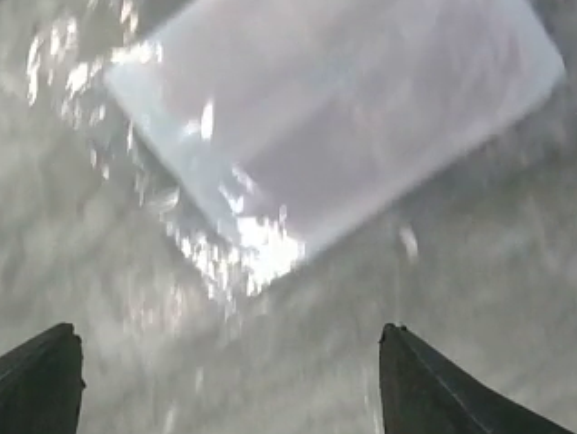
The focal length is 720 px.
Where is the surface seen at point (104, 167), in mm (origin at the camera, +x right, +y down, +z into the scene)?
(-47, -12, 181)

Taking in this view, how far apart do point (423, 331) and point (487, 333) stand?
1.7 centimetres

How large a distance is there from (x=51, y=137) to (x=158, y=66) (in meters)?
0.033

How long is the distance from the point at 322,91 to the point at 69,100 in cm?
6.2

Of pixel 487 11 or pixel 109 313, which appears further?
pixel 109 313

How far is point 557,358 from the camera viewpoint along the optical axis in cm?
19.7

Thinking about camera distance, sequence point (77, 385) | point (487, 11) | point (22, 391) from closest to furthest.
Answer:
point (22, 391) → point (77, 385) → point (487, 11)

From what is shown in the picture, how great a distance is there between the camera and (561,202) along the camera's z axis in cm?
18.2

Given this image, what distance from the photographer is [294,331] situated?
0.196 m

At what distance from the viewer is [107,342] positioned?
7.81 inches

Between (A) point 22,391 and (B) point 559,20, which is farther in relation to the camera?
(B) point 559,20

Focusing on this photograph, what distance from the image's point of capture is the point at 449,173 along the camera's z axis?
18.0 cm

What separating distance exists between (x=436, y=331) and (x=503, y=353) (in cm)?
2.0

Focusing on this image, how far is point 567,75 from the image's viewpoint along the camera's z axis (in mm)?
171

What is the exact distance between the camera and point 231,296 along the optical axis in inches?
7.58

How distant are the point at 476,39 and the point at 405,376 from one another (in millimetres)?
86

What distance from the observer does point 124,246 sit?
0.618 feet

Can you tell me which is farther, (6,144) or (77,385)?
(6,144)

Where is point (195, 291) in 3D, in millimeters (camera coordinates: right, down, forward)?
(-26, 20, 192)

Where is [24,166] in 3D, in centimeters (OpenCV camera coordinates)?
(-6.8, -1.3, 18.1)

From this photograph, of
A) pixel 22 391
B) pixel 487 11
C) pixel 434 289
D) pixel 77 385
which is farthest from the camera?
pixel 434 289

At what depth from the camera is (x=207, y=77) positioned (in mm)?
172

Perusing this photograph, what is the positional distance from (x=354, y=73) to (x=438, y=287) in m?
0.061
